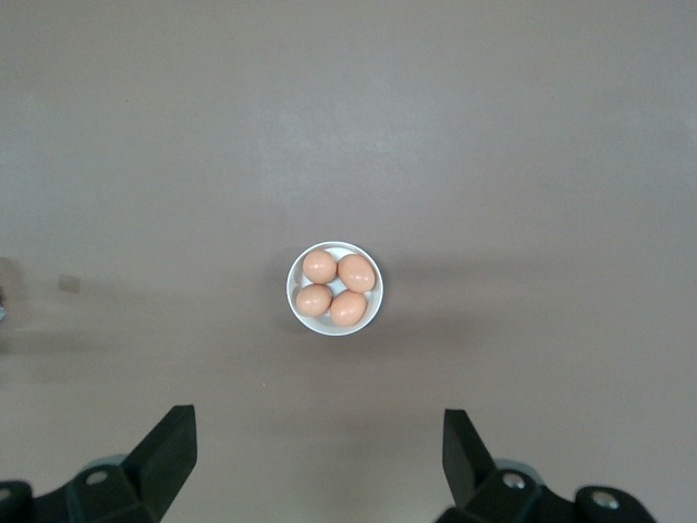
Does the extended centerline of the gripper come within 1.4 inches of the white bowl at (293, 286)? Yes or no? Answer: No.
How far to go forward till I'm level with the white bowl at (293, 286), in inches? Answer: About 14.7 inches.
